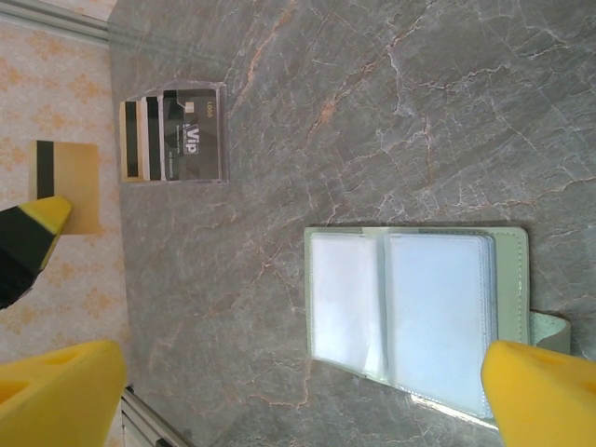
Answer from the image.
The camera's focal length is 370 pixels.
depth of point 401,102 = 22.5 cm
farther from camera (the card holder seen at 419,318 vs point 314,154) = point 314,154
3D dist point 314,154 to point 401,102 = 8.2 cm
